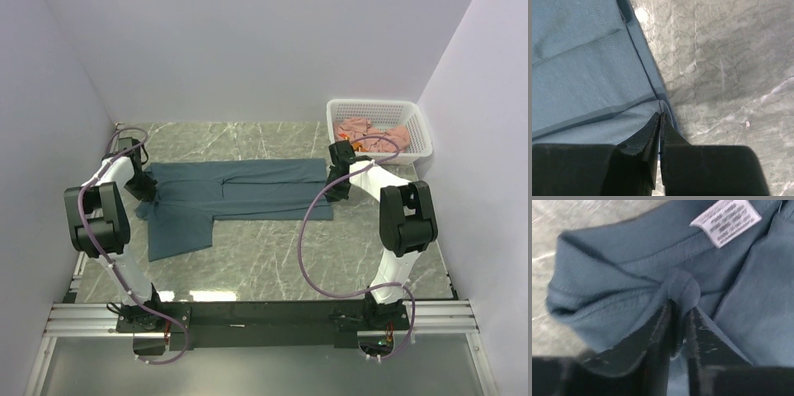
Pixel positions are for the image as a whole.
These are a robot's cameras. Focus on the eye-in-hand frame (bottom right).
<question>How far are the fingers' ends from the small white printed care label at (x=726, y=218)?</question>
<answer>5.1 centimeters.</answer>
